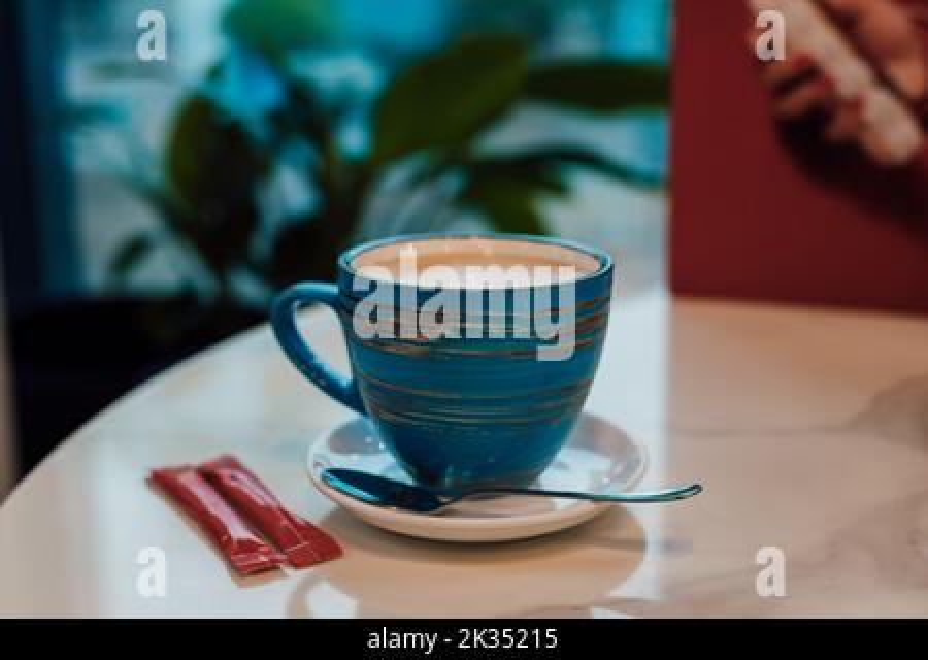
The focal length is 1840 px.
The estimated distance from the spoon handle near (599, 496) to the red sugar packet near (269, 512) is 126 millimeters.
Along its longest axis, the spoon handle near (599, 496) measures 87 millimeters.
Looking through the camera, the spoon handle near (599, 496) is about 678 millimeters away.
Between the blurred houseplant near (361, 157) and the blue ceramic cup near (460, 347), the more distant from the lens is the blurred houseplant.
